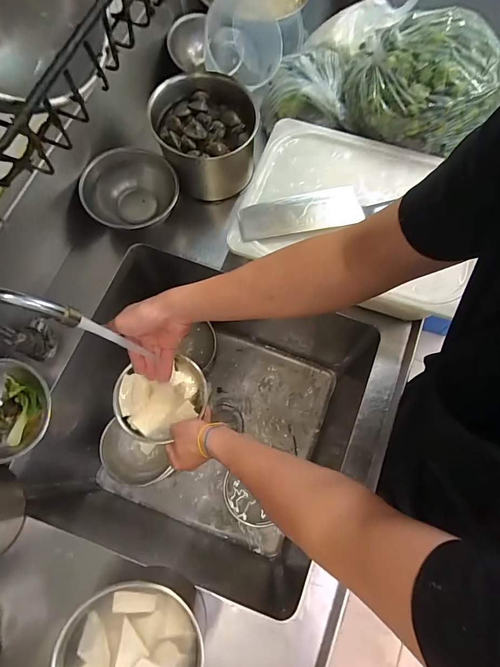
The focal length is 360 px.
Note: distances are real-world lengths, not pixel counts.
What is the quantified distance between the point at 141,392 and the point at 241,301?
0.28m

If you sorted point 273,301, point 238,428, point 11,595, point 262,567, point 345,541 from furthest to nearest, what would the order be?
point 238,428, point 262,567, point 11,595, point 273,301, point 345,541

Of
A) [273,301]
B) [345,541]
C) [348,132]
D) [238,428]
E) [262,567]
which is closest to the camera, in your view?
[345,541]

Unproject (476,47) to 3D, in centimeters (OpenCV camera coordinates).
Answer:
(35.5, -44.4, 58.3)

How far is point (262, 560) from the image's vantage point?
79.8 centimetres

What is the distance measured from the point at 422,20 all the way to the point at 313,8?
36.2cm

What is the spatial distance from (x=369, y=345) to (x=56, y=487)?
0.68 m

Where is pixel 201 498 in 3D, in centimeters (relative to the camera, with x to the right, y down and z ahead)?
(-11.9, 41.1, 88.1)

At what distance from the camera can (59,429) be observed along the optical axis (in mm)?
799

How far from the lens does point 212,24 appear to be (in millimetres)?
745

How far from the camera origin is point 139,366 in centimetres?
58.8

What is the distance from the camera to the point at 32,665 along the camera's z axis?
51.8 cm

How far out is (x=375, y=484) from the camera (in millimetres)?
556

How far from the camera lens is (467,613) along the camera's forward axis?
190mm

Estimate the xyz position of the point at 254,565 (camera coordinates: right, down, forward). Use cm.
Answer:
(1.1, 51.6, 76.9)

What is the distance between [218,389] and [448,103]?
758 millimetres

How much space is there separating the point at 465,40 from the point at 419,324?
1.451ft

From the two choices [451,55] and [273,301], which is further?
[451,55]

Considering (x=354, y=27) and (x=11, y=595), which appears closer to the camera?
(x=11, y=595)

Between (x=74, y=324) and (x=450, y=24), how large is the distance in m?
0.72

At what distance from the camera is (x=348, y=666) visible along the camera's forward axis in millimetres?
1149

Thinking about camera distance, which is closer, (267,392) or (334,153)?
(334,153)

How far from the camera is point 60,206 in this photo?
69.3cm
